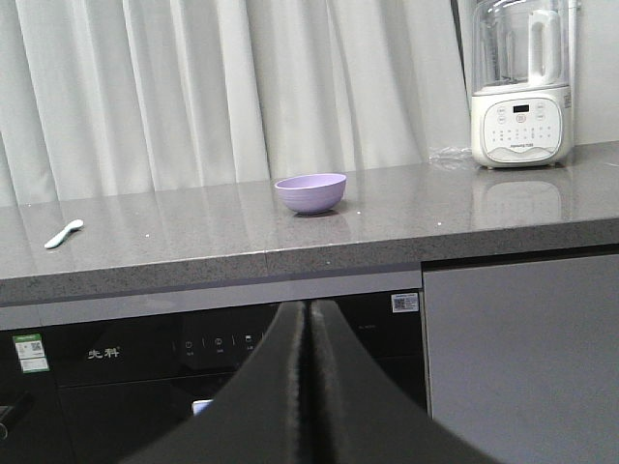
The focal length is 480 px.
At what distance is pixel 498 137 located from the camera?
1.039m

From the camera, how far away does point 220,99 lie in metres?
1.296

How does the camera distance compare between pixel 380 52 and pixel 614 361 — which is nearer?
pixel 614 361

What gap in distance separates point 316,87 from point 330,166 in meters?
0.214

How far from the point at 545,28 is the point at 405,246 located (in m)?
0.630

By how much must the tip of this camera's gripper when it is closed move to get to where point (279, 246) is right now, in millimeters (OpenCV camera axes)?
(-45, 15, 597)

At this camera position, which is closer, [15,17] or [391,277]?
[391,277]

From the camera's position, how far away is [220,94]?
1294 millimetres

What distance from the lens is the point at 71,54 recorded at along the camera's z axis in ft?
4.211

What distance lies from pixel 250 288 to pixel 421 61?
843mm

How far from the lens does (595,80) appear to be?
48.72 inches

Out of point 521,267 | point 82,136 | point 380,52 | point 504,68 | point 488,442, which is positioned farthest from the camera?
point 82,136

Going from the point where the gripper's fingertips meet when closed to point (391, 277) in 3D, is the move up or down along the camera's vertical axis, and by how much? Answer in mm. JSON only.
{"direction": "down", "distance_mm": 63}

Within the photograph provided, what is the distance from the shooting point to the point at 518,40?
3.502ft

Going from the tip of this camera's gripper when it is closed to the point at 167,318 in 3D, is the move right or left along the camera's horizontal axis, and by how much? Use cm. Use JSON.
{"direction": "left", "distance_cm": 22.0}

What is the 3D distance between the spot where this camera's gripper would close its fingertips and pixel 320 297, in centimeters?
62.4

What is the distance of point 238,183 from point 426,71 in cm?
58.6

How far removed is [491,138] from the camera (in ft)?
3.432

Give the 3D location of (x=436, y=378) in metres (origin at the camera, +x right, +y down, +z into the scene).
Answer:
(0.203, 0.258, 0.767)

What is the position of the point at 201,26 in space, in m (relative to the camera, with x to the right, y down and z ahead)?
(-0.277, -0.493, 1.247)

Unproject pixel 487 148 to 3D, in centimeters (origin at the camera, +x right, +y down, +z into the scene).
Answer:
(39.2, -15.0, 105.5)

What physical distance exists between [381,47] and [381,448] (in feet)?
4.184

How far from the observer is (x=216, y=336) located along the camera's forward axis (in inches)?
29.84

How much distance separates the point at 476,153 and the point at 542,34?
0.901 feet

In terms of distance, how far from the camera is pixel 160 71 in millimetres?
1275

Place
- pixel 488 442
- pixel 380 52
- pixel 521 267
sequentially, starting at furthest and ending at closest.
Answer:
pixel 380 52 > pixel 488 442 > pixel 521 267

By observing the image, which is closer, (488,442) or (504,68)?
(488,442)
